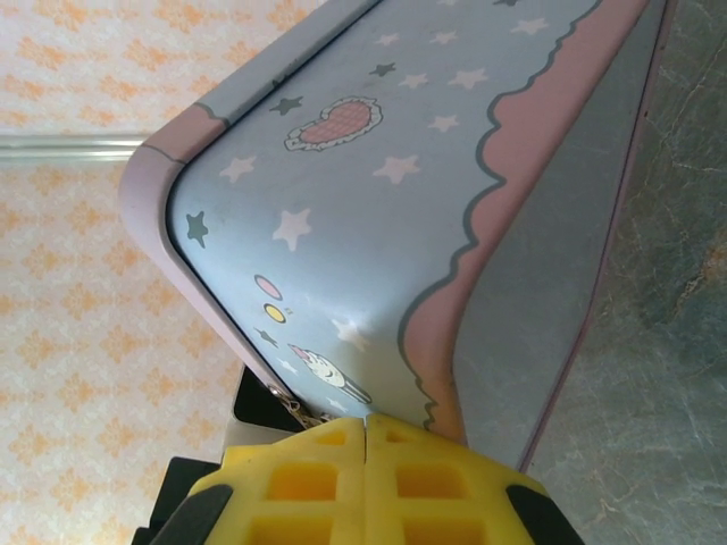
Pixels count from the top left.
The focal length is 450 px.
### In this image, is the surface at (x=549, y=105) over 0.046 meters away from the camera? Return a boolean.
True

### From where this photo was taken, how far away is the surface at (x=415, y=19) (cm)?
The surface at (x=415, y=19) sits about 8.8 centimeters away.

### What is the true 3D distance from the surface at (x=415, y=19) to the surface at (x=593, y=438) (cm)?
About 24.5 centimeters apart.

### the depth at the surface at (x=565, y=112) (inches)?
It's roughly 2.6 inches from the lens.

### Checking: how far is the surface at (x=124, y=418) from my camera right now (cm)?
68.7 centimeters, roughly.

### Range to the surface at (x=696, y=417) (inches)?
Depth: 7.1 inches.

